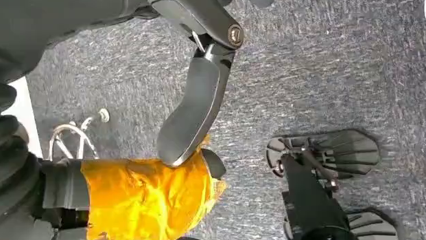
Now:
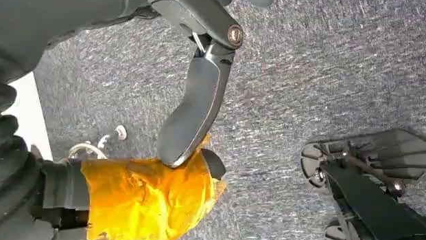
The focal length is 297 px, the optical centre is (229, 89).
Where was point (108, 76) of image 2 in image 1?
[93, 61]
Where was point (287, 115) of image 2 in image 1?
[257, 109]
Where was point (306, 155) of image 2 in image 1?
[271, 147]
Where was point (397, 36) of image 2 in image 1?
[358, 45]
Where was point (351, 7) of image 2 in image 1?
[319, 13]
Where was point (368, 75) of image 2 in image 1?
[330, 78]
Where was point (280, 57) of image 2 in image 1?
[254, 55]
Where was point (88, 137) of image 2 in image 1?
[72, 118]
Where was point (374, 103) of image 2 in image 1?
[334, 104]
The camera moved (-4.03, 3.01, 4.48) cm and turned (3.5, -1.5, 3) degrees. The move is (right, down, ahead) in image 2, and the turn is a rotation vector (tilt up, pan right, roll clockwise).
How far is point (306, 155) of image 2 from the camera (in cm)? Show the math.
In image 1: (271, 147)
Lens distortion: small
Corrected for the turn = (271, 147) rotated by (-3.5, 1.5, -3) degrees = (283, 164)
Shift in x = 283 - 306 = -23 px
Pixels from centre = 283 - 229 = 54 px
Depth = (focal length · move right - pixels from centre · move ahead) / shift = (297 · (-4.03) - 54 · 4.48) / (-23) = (-1196.91 - 241.92) / (-23) = -1438.83 / (-23) = 62.6 cm
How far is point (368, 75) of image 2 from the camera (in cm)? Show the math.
In image 1: (330, 78)
Lens distortion: small
Corrected for the turn = (330, 78) rotated by (-3.5, 1.5, -3) degrees = (338, 91)
Shift in x = 338 - 368 = -30 px
Pixels from centre = 338 - 229 = 109 px
Depth = (focal length · move right - pixels from centre · move ahead) / shift = (297 · (-4.03) - 109 · 4.48) / (-30) = (-1196.91 - 488.32) / (-30) = -1685.23 / (-30) = 56.2 cm
